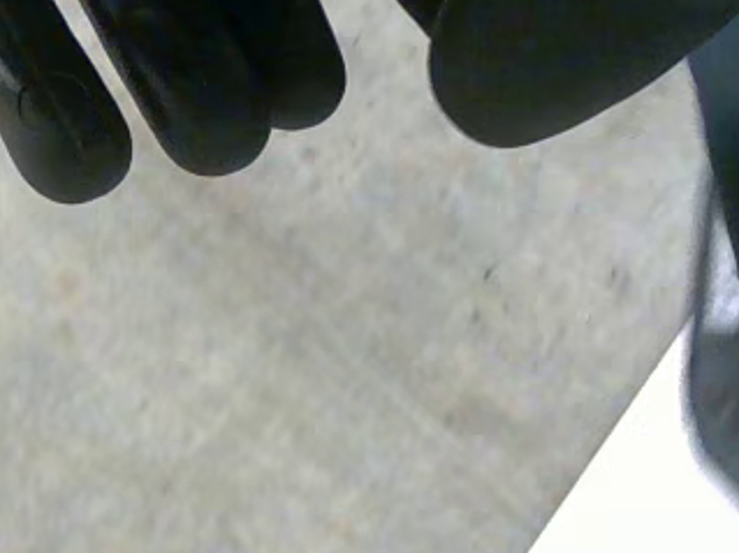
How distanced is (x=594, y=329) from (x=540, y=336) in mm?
51

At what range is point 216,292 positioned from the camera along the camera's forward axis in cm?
74.8

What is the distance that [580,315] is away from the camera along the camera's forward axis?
0.818m

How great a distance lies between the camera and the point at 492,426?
78.8 centimetres

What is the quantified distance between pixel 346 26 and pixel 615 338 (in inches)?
14.39

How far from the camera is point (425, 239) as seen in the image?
2.605ft

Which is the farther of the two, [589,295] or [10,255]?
[589,295]

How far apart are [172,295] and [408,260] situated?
202 millimetres

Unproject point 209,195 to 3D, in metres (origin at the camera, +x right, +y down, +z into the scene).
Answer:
(-0.134, -0.068, 0.755)

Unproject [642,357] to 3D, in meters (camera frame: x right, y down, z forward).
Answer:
(0.240, 0.070, 0.827)

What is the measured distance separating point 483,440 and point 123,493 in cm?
29.5

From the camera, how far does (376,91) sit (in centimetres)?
79.9

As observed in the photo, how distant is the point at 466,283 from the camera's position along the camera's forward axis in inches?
31.39

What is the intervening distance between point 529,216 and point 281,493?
0.320m

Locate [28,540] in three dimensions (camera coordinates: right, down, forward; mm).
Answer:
(-257, 199, 693)

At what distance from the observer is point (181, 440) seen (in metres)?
0.728

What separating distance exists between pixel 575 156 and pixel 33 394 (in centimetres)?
51.0

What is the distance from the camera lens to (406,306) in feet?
2.570

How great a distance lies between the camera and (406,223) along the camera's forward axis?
792 mm
